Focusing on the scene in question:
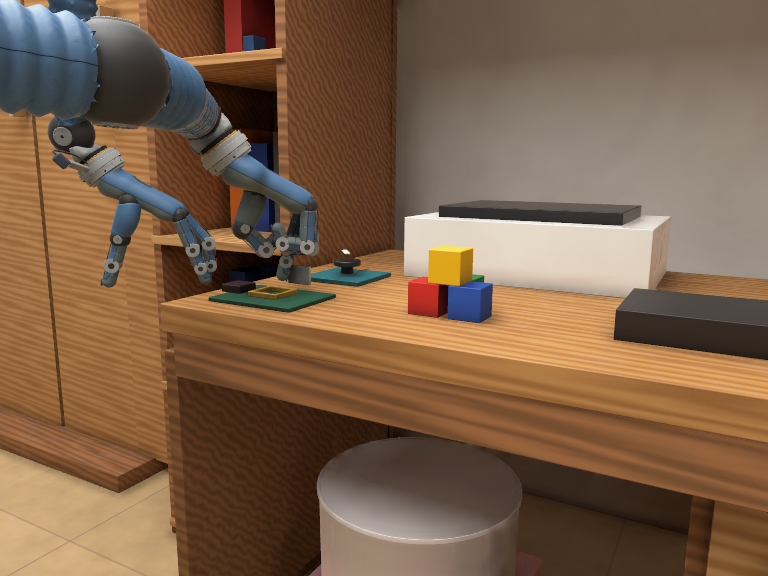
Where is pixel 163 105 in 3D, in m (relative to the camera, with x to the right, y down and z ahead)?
(-0.235, -0.195, 0.666)

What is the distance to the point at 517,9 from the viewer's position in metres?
1.803

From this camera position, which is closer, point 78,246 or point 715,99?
point 715,99

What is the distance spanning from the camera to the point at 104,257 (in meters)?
2.094

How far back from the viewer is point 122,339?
2.118 meters

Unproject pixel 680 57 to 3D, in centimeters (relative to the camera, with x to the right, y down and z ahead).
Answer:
(77.2, -60.0, 162.5)

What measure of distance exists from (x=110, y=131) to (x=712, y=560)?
1942 millimetres

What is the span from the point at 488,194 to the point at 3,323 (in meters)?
1.939

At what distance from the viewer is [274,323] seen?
971 mm

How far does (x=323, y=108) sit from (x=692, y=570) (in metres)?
1.177

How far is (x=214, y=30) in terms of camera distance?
67.69 inches

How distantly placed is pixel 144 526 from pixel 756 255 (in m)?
1.855

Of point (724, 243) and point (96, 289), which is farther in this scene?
point (96, 289)

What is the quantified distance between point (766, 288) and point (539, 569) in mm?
737

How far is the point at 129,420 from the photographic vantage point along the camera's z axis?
2172 millimetres

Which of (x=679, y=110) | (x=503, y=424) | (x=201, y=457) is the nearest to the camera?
(x=503, y=424)

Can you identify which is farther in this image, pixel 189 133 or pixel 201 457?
pixel 201 457

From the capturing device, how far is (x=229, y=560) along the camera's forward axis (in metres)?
1.316

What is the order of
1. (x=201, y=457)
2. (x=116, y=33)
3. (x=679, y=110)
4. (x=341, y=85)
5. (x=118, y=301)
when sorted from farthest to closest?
(x=118, y=301) > (x=679, y=110) > (x=341, y=85) > (x=201, y=457) > (x=116, y=33)

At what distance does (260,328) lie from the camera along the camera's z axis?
3.238 ft

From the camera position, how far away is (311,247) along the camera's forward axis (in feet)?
3.657

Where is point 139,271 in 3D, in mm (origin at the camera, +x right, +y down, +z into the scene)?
(-791, -53, 2021)

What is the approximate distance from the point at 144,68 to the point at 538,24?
144.7cm
